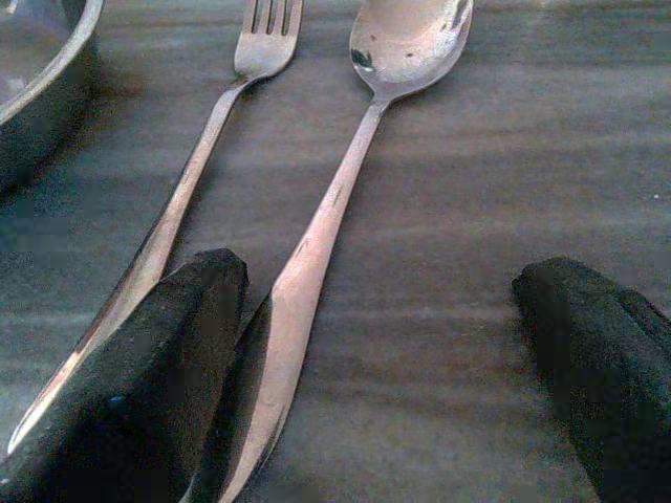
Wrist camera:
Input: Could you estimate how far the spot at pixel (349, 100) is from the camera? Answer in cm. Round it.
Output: Estimated at 13 centimetres.
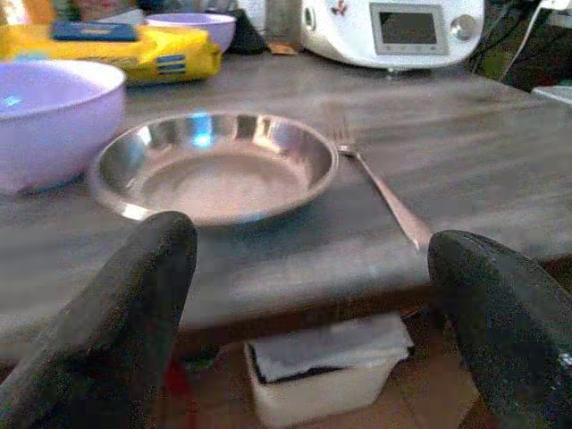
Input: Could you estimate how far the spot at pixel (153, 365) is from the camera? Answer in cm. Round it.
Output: Estimated at 7 centimetres.
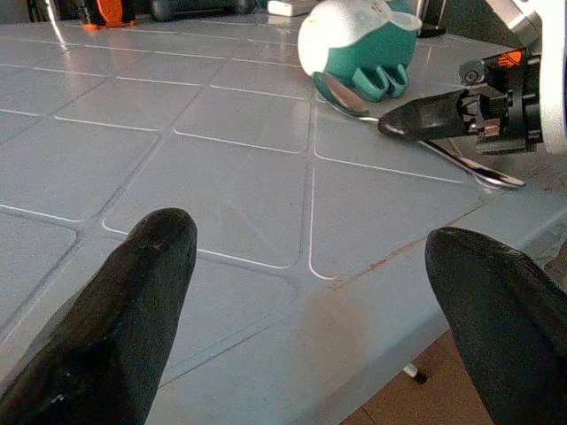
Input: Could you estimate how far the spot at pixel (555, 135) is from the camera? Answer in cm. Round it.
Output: Estimated at 19 centimetres.
